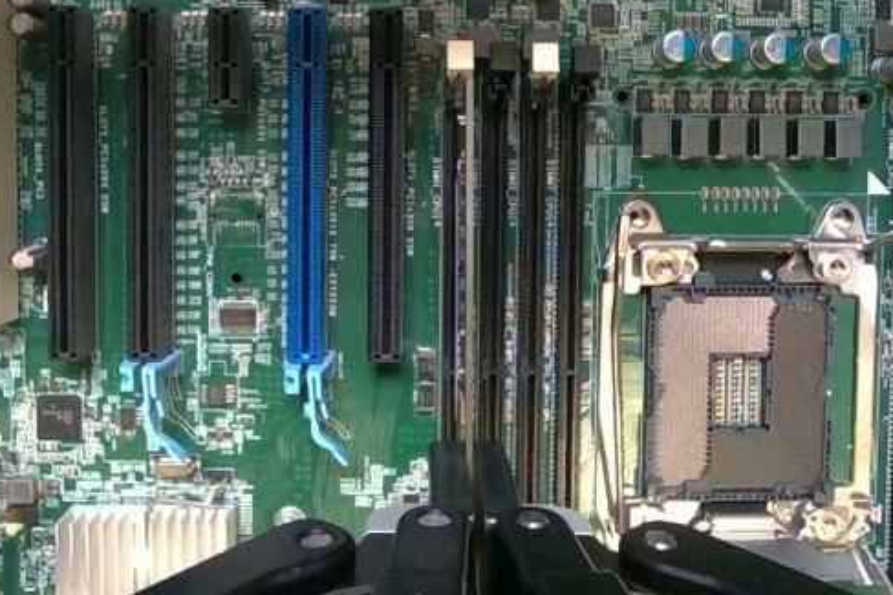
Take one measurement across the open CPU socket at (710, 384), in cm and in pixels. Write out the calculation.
Actual size ≈ 7.8 cm
Edges: (600, 384), (878, 386)
Size in the image = sqrt((878 - 600)^2 + (386 - 384)^2) = 278 px
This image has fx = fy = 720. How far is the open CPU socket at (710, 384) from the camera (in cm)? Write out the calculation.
Depth = focal length * actual size / size in the image = 720 * 7.8 / 278 = 20.2 cm
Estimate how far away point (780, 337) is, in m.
0.194
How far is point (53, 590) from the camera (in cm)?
19.3
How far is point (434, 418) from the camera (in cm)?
19.4
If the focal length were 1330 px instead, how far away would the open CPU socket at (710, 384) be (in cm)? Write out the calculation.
Depth = focal length * actual size / size in the image = 1330 * 7.8 / 278 = 37.3 cm
